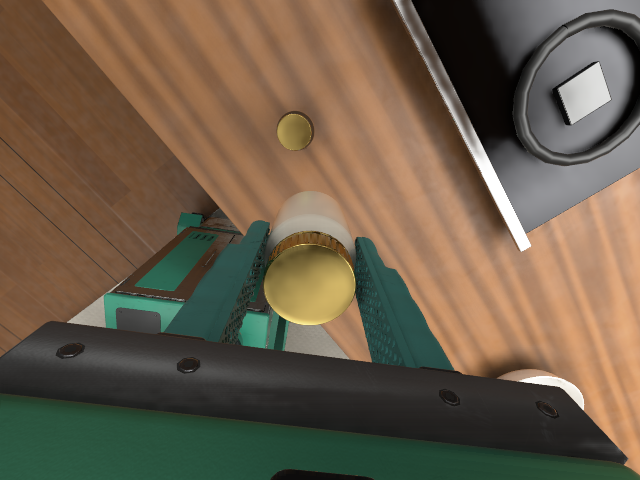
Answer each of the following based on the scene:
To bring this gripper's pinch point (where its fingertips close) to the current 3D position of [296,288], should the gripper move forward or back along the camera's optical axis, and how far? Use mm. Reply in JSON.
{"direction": "back", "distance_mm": 50}

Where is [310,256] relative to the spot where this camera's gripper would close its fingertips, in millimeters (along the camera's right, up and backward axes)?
(1, -4, 56)

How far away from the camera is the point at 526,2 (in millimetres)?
408

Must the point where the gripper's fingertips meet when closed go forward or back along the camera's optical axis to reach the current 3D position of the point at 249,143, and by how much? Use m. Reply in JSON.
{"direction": "forward", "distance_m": 0.288}

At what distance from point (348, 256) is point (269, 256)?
42mm

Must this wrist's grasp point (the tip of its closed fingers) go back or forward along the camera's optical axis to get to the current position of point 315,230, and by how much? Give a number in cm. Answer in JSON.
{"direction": "back", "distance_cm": 3.6}

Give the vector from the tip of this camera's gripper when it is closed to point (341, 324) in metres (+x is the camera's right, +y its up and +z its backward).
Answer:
(0.049, -0.164, -0.417)

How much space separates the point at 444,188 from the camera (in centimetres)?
52.9

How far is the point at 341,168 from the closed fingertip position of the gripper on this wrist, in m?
0.331

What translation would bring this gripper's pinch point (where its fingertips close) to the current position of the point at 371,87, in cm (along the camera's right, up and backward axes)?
(8.3, 23.2, -26.2)

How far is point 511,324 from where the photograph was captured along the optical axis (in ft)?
2.083

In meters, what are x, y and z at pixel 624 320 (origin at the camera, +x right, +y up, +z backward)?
(0.616, -0.163, -0.638)

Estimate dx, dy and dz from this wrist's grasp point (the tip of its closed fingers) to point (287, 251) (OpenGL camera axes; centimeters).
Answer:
(-1.0, -0.2, 5.7)

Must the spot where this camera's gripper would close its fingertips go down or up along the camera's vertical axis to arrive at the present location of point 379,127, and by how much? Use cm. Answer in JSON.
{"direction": "up", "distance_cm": 17.9}

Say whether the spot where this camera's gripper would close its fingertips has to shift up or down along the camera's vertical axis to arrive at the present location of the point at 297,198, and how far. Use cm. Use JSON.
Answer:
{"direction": "up", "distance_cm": 3.3}

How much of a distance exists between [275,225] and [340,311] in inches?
2.57

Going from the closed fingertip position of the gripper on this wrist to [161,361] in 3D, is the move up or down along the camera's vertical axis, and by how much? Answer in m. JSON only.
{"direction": "down", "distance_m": 0.022}

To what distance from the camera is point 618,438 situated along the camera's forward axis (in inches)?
30.18

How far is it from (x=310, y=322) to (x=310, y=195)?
94 millimetres

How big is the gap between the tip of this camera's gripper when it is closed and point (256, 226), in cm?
4.0
